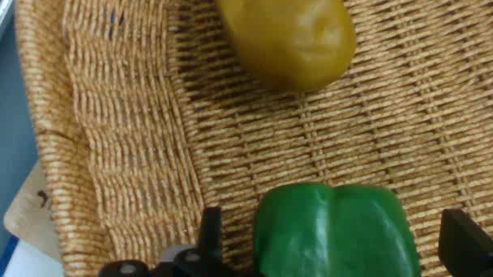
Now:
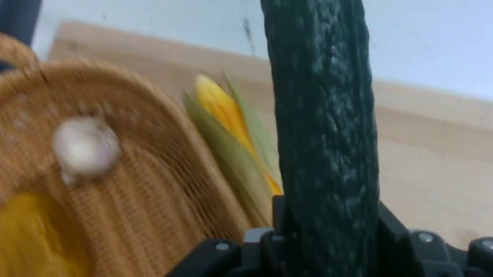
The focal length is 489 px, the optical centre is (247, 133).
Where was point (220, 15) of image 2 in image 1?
out of view
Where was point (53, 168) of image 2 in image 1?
out of view
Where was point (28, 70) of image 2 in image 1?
out of view
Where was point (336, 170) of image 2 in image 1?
out of view
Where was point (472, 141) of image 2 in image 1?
out of view
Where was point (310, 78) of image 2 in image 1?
out of view
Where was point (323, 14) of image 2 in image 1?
out of view
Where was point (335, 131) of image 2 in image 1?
out of view
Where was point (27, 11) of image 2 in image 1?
out of view
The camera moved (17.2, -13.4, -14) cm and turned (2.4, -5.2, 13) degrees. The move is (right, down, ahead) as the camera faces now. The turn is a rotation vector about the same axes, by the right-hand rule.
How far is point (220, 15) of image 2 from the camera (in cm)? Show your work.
Same point in image 1: out of view, so can't triangulate
Depth by eye ≈ 42.3 cm
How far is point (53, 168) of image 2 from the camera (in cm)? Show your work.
Same point in image 1: out of view, so can't triangulate
Depth by eye ≈ 39.8 cm
